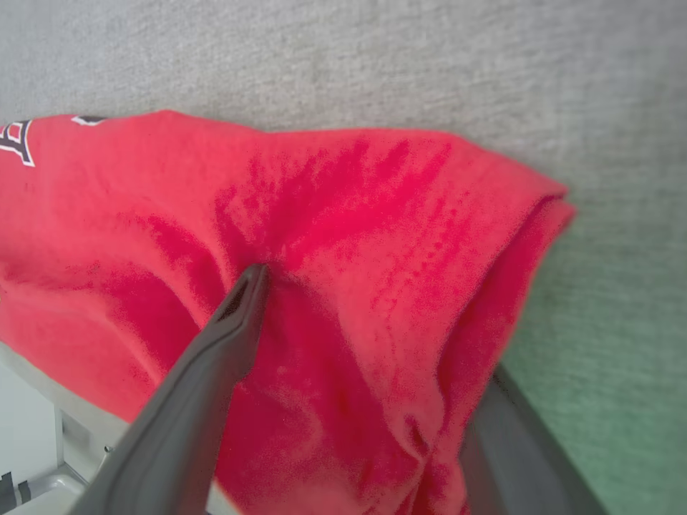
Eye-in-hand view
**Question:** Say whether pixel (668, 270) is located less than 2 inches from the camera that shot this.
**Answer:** no

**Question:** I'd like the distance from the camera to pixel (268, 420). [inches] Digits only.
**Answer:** 4.6

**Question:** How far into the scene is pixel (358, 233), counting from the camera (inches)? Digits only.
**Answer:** 3.7

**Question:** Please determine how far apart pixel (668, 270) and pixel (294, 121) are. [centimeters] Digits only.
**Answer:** 9.7

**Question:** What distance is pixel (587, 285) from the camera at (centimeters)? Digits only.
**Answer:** 7.7

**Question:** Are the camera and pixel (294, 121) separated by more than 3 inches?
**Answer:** yes

